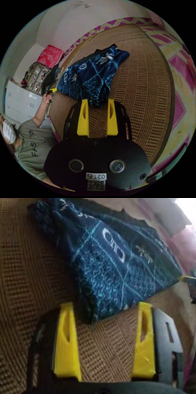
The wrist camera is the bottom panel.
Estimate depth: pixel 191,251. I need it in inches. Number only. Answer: 38.7
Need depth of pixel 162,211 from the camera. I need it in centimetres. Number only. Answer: 137.6
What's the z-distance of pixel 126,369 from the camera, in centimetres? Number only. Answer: 18.6
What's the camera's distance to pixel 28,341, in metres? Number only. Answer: 0.126
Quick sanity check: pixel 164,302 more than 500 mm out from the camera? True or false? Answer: False.
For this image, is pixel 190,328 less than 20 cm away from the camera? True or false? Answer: False.
